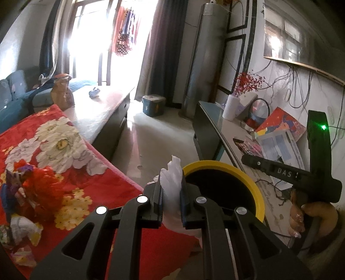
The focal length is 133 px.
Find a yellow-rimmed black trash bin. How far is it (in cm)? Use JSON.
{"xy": [254, 189], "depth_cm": 32.0}
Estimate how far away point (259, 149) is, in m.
0.604
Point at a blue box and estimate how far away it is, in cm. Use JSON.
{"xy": [153, 106], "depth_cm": 171.8}
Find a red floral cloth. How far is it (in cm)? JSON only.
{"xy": [71, 172], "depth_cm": 20.7}
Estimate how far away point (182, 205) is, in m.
0.074
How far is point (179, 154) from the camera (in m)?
1.228
